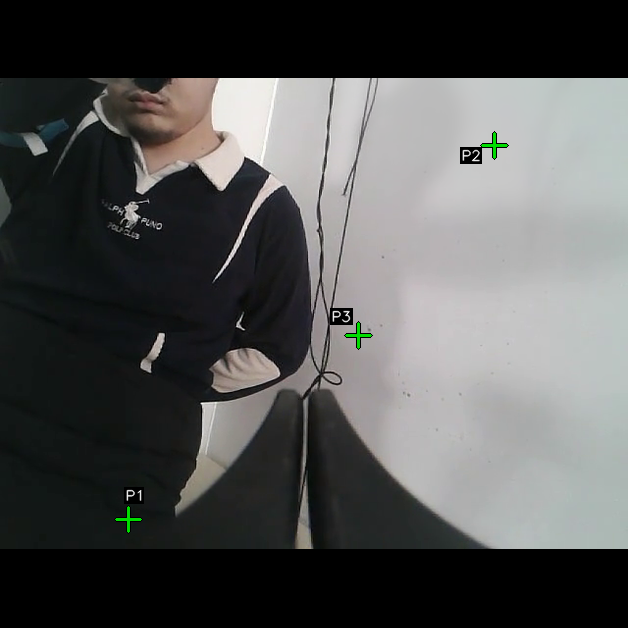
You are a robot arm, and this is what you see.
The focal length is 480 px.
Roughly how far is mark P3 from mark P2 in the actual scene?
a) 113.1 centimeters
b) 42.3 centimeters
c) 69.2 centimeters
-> b
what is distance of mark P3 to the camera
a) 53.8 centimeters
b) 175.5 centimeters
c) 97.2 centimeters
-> c
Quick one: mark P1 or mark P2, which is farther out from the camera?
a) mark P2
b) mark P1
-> a
